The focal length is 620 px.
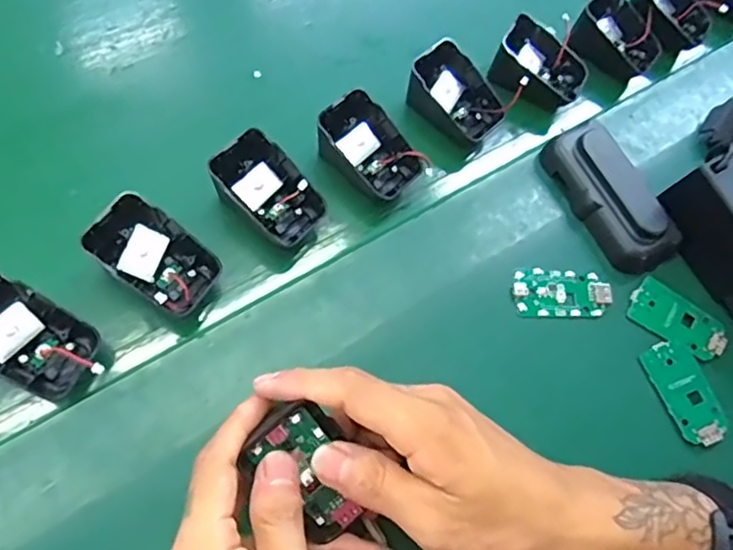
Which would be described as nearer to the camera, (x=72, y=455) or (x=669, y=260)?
(x=72, y=455)

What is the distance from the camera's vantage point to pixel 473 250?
1.294 feet

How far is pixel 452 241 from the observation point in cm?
39.3

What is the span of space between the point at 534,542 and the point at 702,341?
0.209 m

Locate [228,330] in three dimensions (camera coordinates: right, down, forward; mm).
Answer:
(-79, 31, 351)

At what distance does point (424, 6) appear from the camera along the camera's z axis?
51.0 cm

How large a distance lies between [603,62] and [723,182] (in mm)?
156

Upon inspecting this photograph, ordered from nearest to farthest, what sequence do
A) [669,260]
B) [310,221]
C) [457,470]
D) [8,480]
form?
[457,470] < [8,480] < [310,221] < [669,260]

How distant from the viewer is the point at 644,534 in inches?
10.82

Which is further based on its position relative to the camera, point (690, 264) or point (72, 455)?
point (690, 264)

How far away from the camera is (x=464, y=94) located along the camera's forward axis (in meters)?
0.439

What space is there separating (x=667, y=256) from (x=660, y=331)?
0.174 ft

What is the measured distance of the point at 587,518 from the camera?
10.81 inches

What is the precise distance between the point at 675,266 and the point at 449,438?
251mm

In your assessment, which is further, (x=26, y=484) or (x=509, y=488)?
(x=26, y=484)

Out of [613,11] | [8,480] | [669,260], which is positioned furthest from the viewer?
[613,11]

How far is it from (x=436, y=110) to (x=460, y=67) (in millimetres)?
38

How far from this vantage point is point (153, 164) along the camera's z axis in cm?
51.7

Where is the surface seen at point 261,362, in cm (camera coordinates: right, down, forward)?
(-5.9, 4.9, 34.9)

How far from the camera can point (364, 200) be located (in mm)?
410

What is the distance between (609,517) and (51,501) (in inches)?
10.34

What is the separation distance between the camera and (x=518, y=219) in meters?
0.411

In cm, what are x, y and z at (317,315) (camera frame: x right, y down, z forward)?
(-2.9, 2.4, 36.6)
